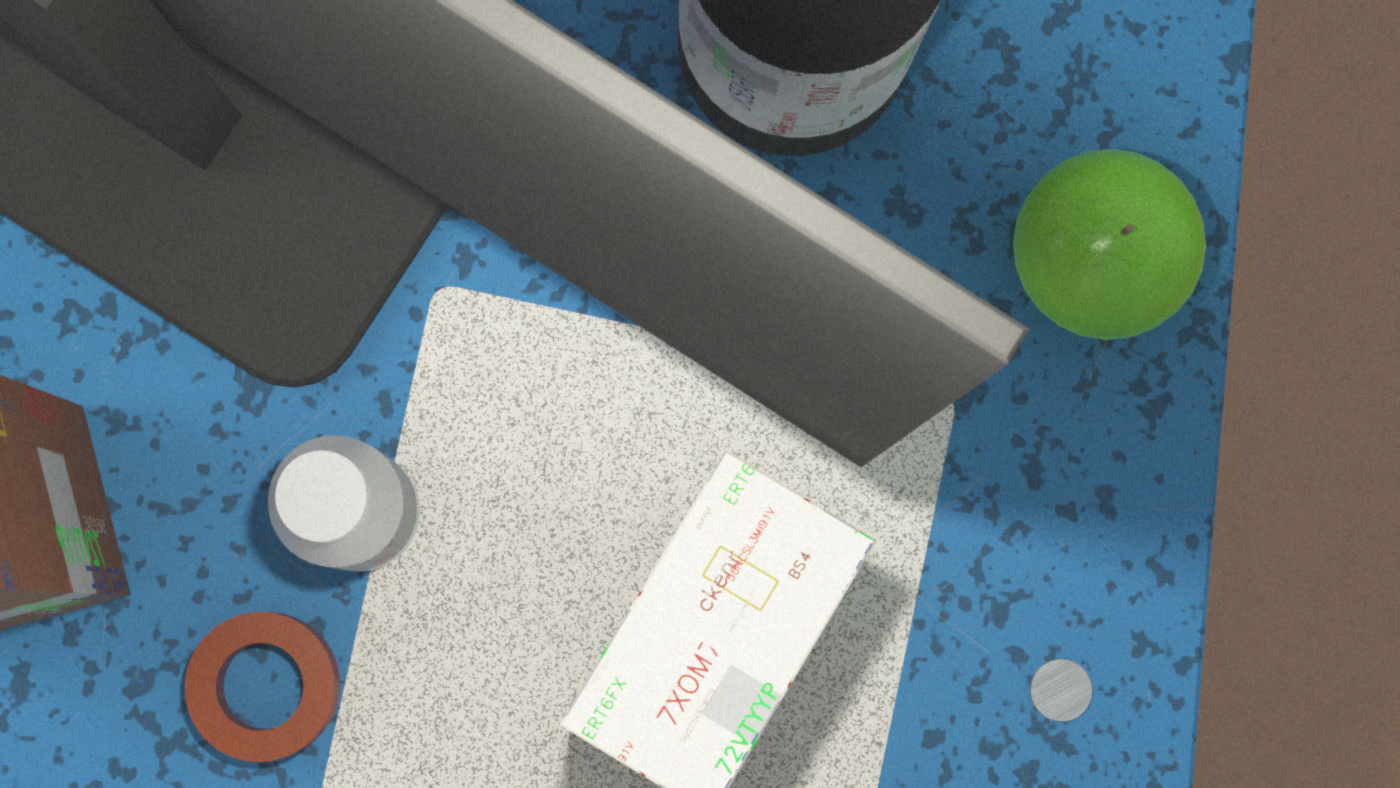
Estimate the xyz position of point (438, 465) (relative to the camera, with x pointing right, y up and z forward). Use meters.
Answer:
(-0.098, -0.027, 1.017)

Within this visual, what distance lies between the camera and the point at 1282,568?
195.5 cm

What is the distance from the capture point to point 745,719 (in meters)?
0.85

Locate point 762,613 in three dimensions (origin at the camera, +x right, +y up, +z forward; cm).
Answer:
(2.0, -6.9, 85.5)

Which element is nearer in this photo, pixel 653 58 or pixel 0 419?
pixel 0 419

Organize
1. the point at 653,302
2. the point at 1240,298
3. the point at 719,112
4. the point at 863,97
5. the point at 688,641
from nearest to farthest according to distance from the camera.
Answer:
1. the point at 653,302
2. the point at 688,641
3. the point at 863,97
4. the point at 719,112
5. the point at 1240,298

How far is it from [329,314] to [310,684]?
137 millimetres

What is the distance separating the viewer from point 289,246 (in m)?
1.01

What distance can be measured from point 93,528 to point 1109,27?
1.390 feet

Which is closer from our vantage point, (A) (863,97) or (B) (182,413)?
(A) (863,97)

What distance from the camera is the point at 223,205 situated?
1014 millimetres

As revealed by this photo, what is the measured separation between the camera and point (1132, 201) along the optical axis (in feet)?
3.17

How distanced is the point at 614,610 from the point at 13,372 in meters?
0.24

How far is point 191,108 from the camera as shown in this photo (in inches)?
37.19

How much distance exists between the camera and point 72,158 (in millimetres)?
1014

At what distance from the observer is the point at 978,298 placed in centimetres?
52.1

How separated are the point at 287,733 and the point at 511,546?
0.11 m
